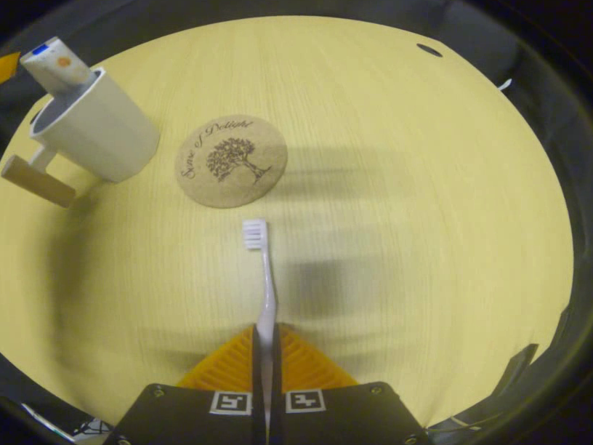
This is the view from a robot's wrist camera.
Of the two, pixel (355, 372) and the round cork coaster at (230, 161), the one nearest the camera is pixel (355, 372).
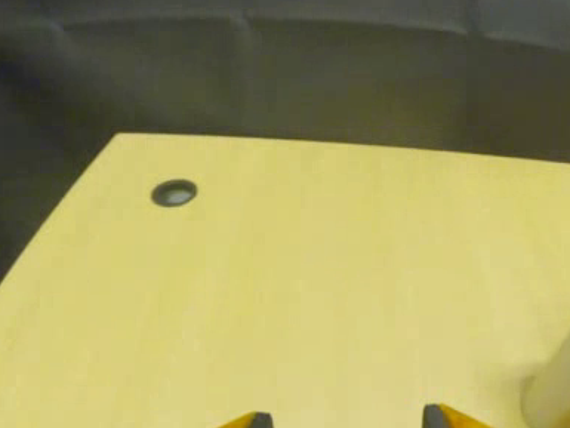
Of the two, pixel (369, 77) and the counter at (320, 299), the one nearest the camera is the counter at (320, 299).
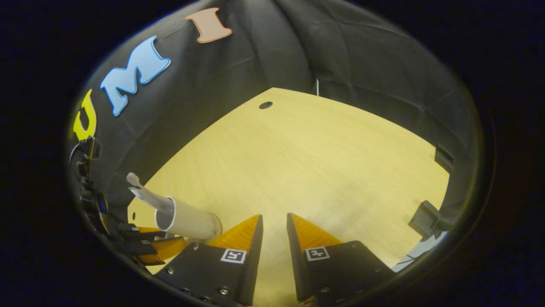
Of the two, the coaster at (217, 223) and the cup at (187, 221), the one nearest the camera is the cup.
